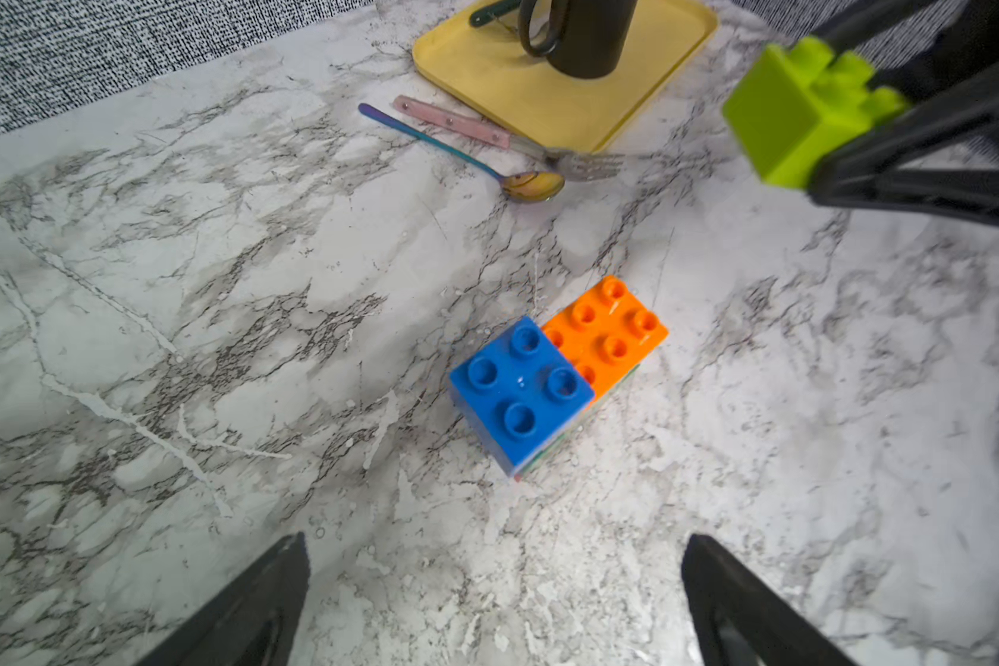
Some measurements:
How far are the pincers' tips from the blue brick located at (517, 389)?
3.8 cm
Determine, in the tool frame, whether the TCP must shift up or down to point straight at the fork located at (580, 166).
up
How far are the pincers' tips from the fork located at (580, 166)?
31.0 cm
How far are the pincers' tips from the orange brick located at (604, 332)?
7.7 cm
